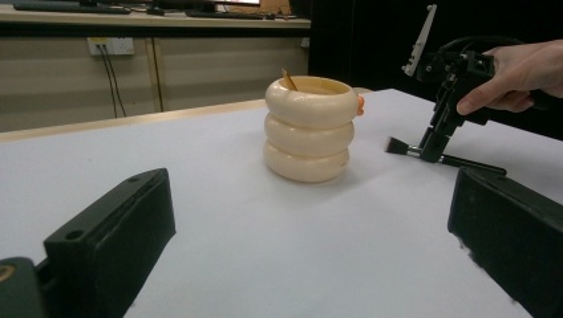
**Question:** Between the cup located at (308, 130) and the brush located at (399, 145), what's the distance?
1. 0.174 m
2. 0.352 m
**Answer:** 1

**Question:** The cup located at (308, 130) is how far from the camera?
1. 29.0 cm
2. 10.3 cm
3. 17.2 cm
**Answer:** 1

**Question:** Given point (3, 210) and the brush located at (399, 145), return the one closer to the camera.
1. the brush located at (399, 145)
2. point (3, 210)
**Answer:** 2

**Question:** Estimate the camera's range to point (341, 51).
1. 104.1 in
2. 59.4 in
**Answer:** 2

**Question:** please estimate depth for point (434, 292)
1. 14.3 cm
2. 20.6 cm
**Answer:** 2

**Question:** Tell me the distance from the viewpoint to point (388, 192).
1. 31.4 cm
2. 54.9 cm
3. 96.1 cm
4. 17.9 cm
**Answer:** 1

